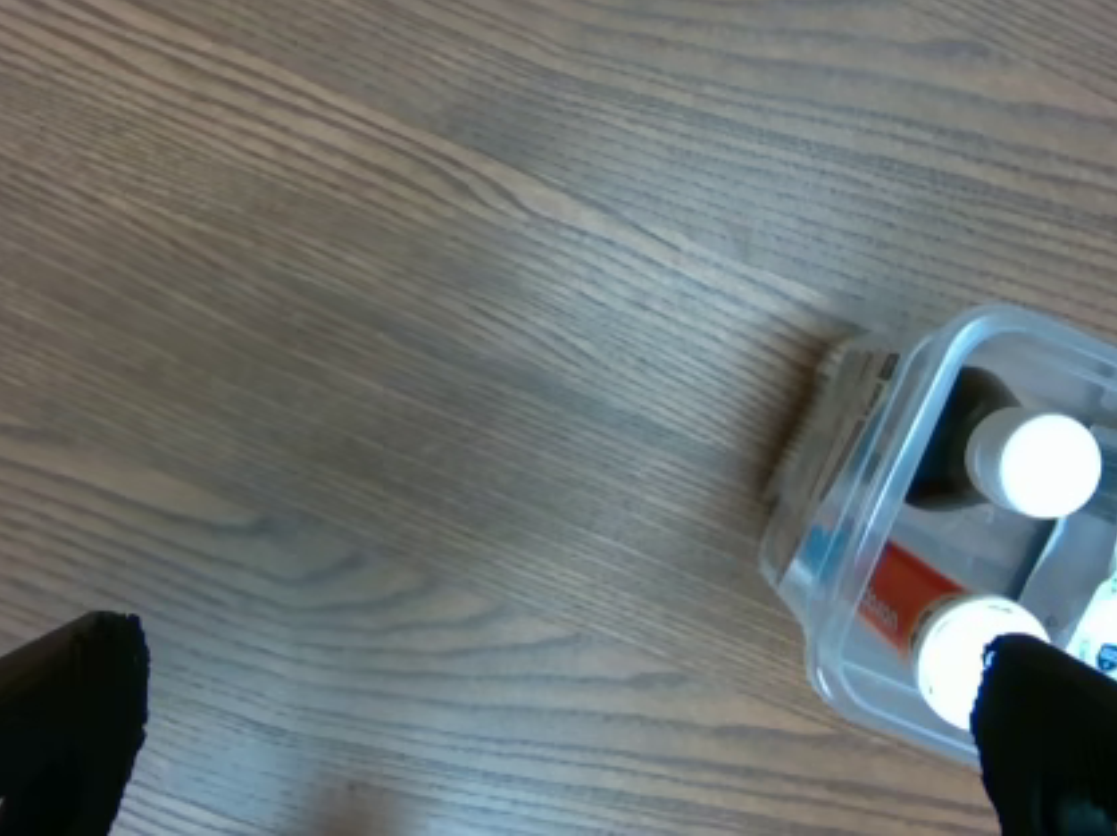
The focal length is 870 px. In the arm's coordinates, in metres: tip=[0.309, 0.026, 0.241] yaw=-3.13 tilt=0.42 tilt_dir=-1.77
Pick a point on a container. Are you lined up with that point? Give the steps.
Container: pixel (1027, 558)
Where the gripper would land: (497, 410)
Offset right in the image ≈ 0.223 m
Offset up in the image ≈ -0.064 m
Image right, in the arm's axes = (cos(yaw), sin(yaw)) = (cos(-3.13), sin(-3.13)) = (-1.000, -0.012)
Image up, in the arm's axes = (-sin(yaw), cos(yaw)) = (0.012, -1.000)
Move = offset right * image right + offset up * image up = 0.223 * (-1.000, -0.012) + (-0.064) * (0.012, -1.000) = (-0.224, 0.061) m
Target = tip + move = (0.309, 0.026) + (-0.224, 0.061) = (0.085, 0.087) m
Distance to move = sqrt((-0.224)^2 + 0.061^2) = 0.232 m
Lined up (within 0.02 m)? 0.232 >= 0.02, so no
